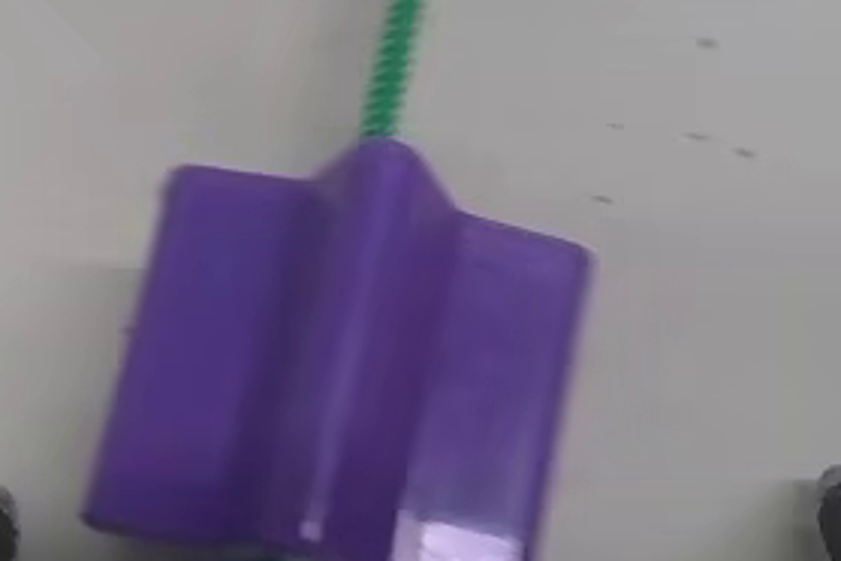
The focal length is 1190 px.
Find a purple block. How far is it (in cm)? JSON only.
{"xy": [348, 366], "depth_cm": 8.2}
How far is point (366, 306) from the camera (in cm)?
8.4
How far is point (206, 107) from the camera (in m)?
0.11
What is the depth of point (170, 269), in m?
0.09
